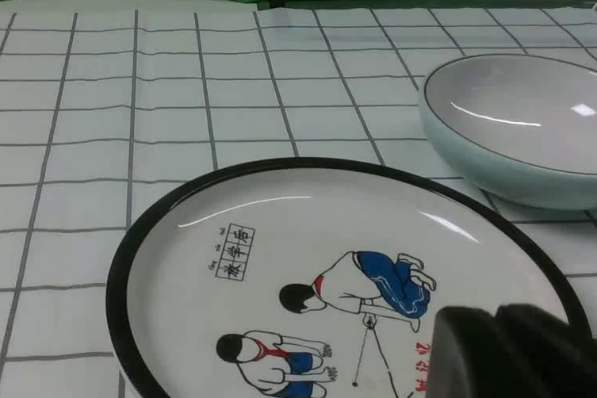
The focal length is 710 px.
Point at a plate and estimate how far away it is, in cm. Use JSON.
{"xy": [287, 270], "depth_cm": 32.0}
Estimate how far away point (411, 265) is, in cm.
32.5
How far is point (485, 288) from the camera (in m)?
0.312
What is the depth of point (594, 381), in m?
0.095
